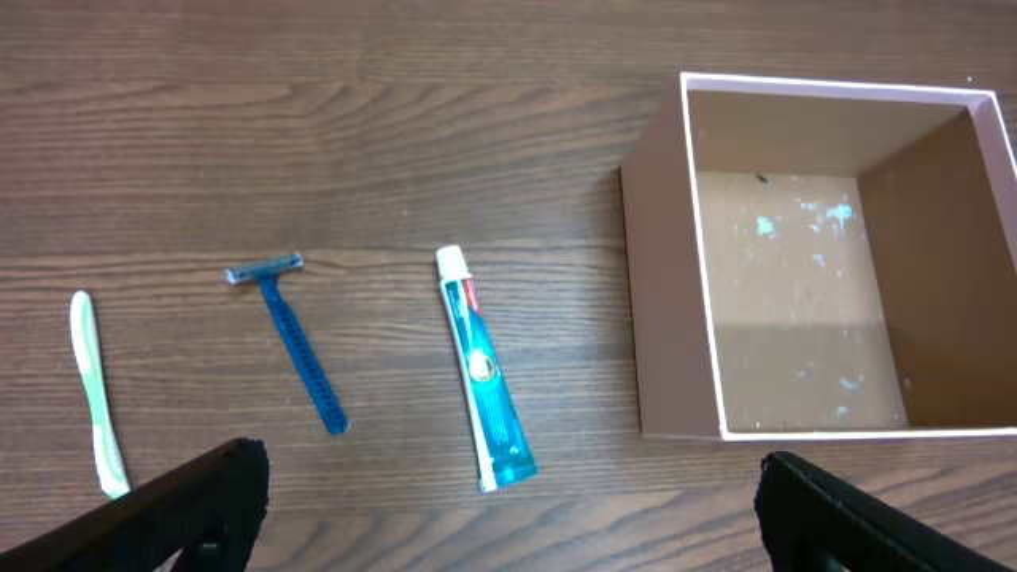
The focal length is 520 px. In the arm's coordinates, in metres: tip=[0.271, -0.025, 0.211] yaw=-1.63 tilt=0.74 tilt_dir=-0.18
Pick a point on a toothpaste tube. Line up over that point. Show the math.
Toothpaste tube: pixel (506, 461)
Going straight down, the gripper lands at: (465, 446)
Offset right in the picture ~ 0.024 m
Offset up in the picture ~ -0.009 m
Picture right, in the arm's axes = (cos(yaw), sin(yaw)) = (cos(-1.63), sin(-1.63)) = (-0.059, -0.998)
Picture up, in the arm's axes = (-sin(yaw), cos(yaw)) = (0.998, -0.059)
Move = offset right * picture right + offset up * picture up = 0.024 * (-0.059, -0.998) + (-0.009) * (0.998, -0.059) = (-0.010, -0.023) m
Goal = tip + move = (0.271, -0.025) + (-0.010, -0.023) = (0.261, -0.048) m
Distance to move = sqrt((-0.010)**2 + (-0.023)**2) = 0.025 m
Already lined up (within 0.02 m)? 0.025 >= 0.02, so no
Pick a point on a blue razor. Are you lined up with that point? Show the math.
Blue razor: pixel (262, 270)
Going straight down, the gripper lands at: (465, 446)
Offset right in the picture ~ -0.123 m
Offset up in the picture ~ 0.098 m
Picture right, in the arm's axes = (cos(yaw), sin(yaw)) = (cos(-1.63), sin(-1.63)) = (-0.059, -0.998)
Picture up, in the arm's axes = (-sin(yaw), cos(yaw)) = (0.998, -0.059)
Move = offset right * picture right + offset up * picture up = -0.123 * (-0.059, -0.998) + 0.098 * (0.998, -0.059) = (0.105, 0.117) m
Goal = tip + move = (0.271, -0.025) + (0.105, 0.117) = (0.376, 0.092) m
Distance to move = sqrt(0.105**2 + 0.117**2) = 0.157 m
Lined up (within 0.02 m)? 0.157 >= 0.02, so no
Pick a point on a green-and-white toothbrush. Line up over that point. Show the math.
Green-and-white toothbrush: pixel (83, 304)
Going straight down, the gripper lands at: (465, 446)
Offset right in the picture ~ -0.224 m
Offset up in the picture ~ 0.076 m
Picture right, in the arm's axes = (cos(yaw), sin(yaw)) = (cos(-1.63), sin(-1.63)) = (-0.059, -0.998)
Picture up, in the arm's axes = (-sin(yaw), cos(yaw)) = (0.998, -0.059)
Move = offset right * picture right + offset up * picture up = -0.224 * (-0.059, -0.998) + 0.076 * (0.998, -0.059) = (0.089, 0.219) m
Goal = tip + move = (0.271, -0.025) + (0.089, 0.219) = (0.360, 0.194) m
Distance to move = sqrt(0.089**2 + 0.219**2) = 0.236 m
Already lined up (within 0.02 m)? 0.236 >= 0.02, so no
